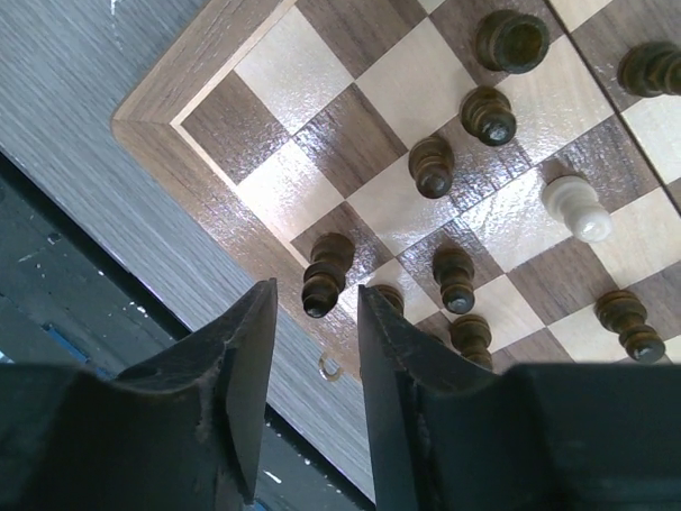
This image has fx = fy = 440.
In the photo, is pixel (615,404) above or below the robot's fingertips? Pixel (615,404) appears below the robot's fingertips in the photo.
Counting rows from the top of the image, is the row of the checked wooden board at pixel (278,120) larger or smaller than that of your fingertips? The row number is smaller for the checked wooden board at pixel (278,120).
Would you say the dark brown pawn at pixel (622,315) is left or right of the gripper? The dark brown pawn at pixel (622,315) lies to the gripper's right.
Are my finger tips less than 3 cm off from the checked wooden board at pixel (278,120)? No.
